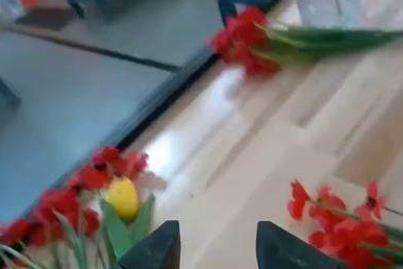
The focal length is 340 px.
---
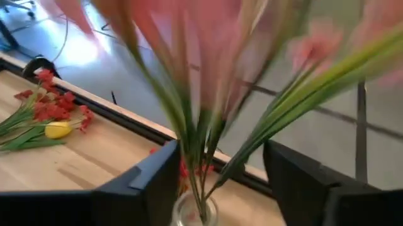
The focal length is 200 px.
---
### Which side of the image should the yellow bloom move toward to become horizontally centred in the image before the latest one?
right

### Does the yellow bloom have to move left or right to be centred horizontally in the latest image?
right

